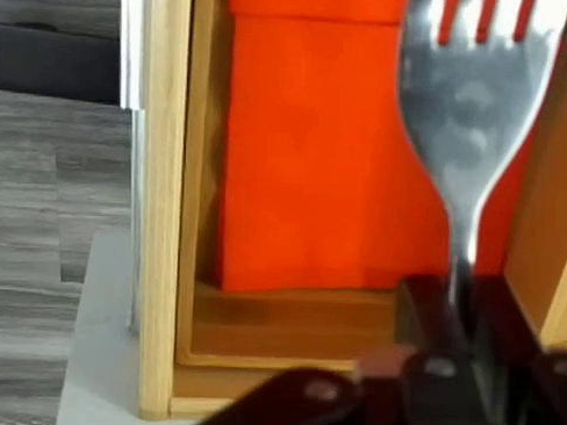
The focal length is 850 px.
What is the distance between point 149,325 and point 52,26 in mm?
862

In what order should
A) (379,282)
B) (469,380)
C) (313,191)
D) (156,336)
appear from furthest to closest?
(379,282)
(313,191)
(156,336)
(469,380)

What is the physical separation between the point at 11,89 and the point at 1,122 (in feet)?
0.349

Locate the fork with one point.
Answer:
[475, 106]

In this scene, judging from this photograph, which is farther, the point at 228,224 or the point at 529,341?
the point at 228,224

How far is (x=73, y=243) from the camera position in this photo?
1.268 meters

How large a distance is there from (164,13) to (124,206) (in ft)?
3.304

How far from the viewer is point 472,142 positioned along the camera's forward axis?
0.491ft

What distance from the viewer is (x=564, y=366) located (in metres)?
0.127

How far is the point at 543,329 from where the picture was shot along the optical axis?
0.349m

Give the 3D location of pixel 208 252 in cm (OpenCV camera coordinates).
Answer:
(-3.3, 1.8, 37.8)

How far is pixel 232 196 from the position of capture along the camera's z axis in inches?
14.16

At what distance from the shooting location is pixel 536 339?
0.457ft

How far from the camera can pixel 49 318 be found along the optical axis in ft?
4.381

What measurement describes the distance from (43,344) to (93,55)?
20.89 inches

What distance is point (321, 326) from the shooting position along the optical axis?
1.212ft

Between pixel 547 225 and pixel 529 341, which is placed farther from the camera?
pixel 547 225

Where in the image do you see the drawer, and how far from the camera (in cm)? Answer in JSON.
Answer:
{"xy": [169, 211], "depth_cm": 29.1}

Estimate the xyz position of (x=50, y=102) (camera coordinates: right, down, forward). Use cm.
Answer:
(-30.9, -14.5, 114.9)
